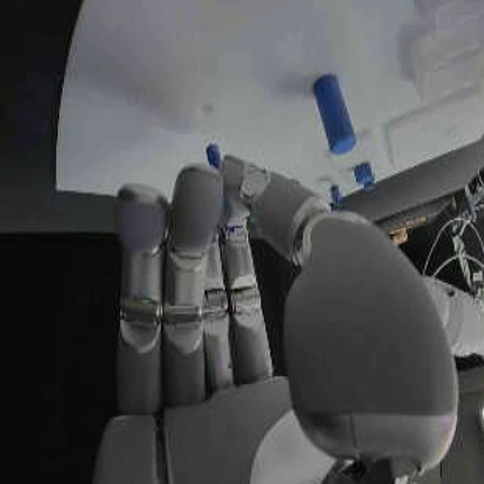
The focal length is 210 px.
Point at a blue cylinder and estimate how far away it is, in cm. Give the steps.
Position in the image: (339, 133)
Endpoints: (323, 75), (345, 152)
Size in pixels = sqrt((345 - 323)**2 + (152 - 75)**2) = 80 px
Actual size ~ 4.3 cm
Distance = focal length * actual size / size in pixels = 210 * 4.3 / 80 = 11.3 cm
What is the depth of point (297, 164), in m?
0.224
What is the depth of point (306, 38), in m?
0.089
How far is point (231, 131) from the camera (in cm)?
14.8
